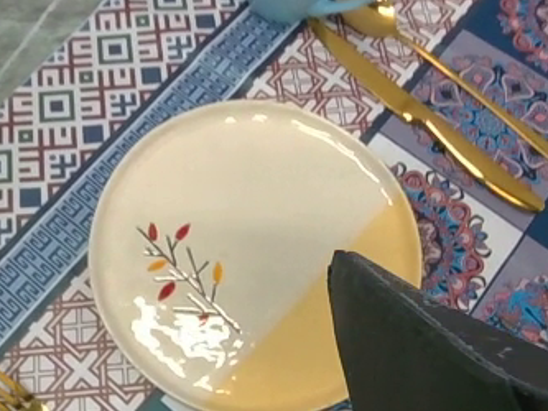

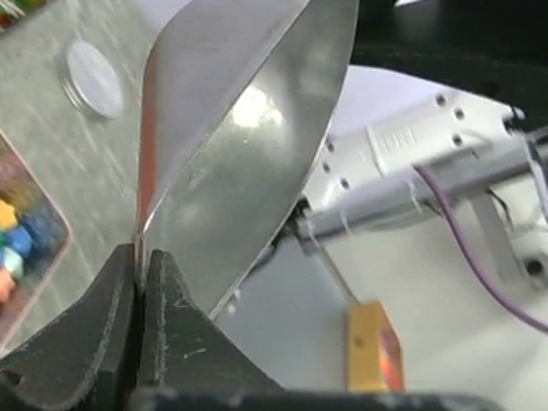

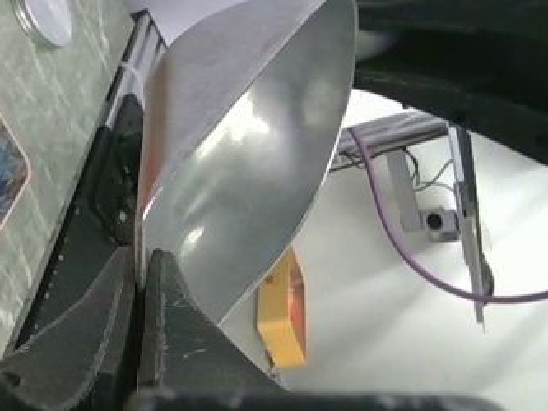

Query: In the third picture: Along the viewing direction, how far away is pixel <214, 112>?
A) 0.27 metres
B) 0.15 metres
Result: B)
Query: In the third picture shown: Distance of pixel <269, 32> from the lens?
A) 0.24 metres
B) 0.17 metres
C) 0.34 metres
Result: B)
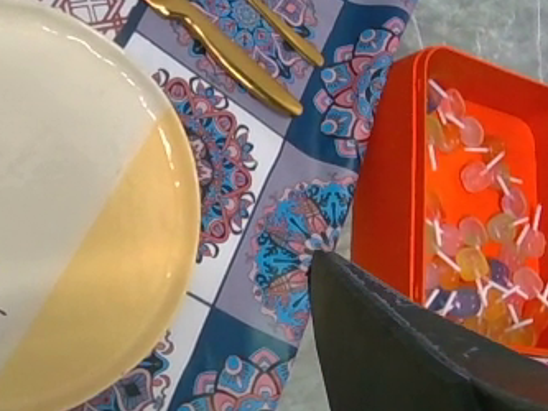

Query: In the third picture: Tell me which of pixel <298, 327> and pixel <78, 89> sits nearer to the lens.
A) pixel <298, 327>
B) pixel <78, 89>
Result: B)
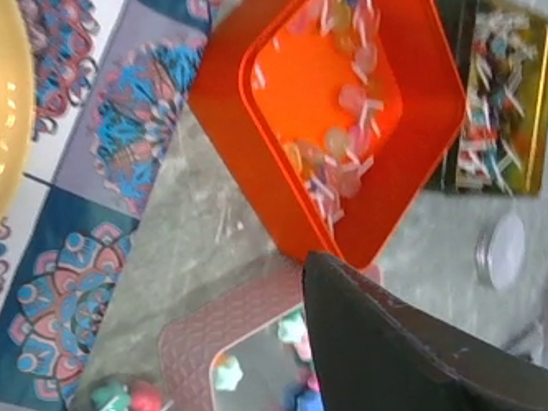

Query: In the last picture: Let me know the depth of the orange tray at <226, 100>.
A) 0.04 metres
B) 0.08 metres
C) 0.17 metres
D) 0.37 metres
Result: D)
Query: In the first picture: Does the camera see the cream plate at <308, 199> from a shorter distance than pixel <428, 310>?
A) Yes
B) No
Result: B)
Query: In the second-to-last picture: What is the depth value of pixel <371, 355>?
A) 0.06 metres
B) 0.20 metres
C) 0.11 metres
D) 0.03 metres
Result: C)
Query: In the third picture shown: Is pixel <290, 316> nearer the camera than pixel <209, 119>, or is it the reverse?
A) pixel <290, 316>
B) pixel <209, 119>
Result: B)
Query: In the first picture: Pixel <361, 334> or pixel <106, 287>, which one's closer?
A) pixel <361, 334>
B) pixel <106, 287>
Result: A)
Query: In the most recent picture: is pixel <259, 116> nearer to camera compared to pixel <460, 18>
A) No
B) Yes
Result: B)
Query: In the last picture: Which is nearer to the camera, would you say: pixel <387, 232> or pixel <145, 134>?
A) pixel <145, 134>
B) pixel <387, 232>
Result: A)
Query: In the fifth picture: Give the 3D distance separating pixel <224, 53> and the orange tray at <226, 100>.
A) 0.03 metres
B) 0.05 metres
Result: A)
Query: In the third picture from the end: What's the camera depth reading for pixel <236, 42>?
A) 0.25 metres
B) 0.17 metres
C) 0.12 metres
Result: B)
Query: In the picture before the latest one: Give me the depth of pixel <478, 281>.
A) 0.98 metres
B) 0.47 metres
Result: B)
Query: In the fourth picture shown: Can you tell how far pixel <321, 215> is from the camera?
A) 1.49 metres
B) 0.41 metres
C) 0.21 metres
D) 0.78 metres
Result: B)
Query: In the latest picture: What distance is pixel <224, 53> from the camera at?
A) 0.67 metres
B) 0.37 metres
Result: B)
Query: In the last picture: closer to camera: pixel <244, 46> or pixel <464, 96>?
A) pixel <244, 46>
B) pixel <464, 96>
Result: A)
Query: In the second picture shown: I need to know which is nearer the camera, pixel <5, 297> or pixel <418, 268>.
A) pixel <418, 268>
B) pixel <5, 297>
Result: B)
